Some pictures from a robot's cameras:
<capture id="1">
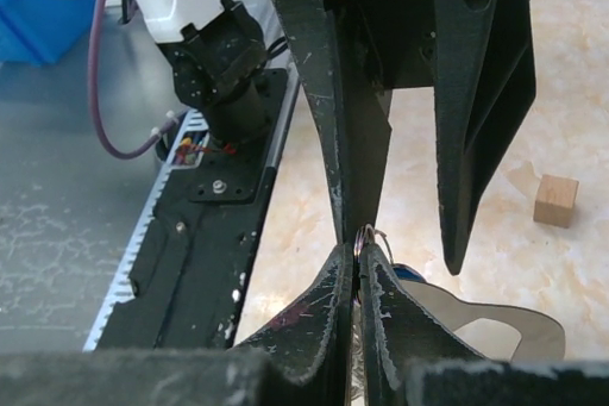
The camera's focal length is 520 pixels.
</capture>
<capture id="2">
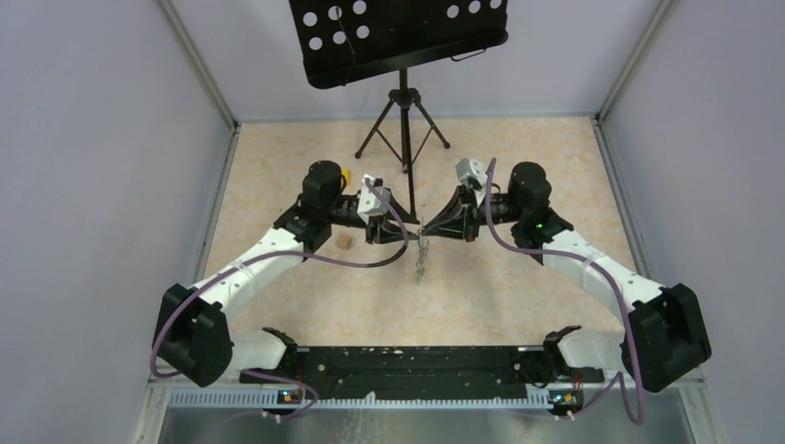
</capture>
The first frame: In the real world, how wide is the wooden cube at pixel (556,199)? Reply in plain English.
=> About 1.2 inches.
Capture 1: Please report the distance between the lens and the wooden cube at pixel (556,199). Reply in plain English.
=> Maybe 16.5 inches.
